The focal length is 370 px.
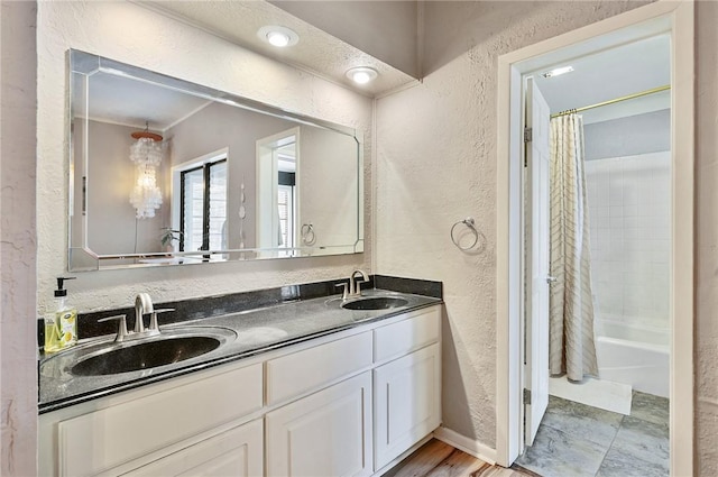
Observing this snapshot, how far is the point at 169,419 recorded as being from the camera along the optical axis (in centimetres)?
105

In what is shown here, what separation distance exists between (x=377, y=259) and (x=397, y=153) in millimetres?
698

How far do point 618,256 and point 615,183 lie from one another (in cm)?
63

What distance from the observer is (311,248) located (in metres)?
2.11

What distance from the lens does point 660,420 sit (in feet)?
7.56

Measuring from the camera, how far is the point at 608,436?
84.4 inches

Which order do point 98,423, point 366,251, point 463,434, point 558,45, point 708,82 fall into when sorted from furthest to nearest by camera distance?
point 366,251 > point 463,434 > point 558,45 > point 708,82 > point 98,423

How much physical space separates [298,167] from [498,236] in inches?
44.2

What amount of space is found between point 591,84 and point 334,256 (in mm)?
2177

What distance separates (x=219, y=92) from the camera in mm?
1688

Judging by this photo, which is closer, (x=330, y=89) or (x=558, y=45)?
(x=558, y=45)

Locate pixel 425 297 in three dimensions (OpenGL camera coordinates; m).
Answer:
(0.38, -0.34, -2.13)

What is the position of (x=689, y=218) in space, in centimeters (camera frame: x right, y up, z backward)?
(118, 7, -132)

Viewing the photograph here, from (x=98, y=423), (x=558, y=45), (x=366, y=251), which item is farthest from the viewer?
(x=366, y=251)

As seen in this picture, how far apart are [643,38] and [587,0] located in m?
0.28

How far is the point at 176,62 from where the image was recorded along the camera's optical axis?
157 cm

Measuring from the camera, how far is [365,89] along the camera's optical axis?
2316mm

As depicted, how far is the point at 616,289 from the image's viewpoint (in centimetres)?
318

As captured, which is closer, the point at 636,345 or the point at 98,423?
the point at 98,423

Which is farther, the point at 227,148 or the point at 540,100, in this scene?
the point at 540,100

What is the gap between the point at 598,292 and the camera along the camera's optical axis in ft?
10.7

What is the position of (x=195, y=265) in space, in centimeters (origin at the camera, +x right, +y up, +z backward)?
(-73, -12, -165)

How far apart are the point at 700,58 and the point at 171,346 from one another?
218 cm
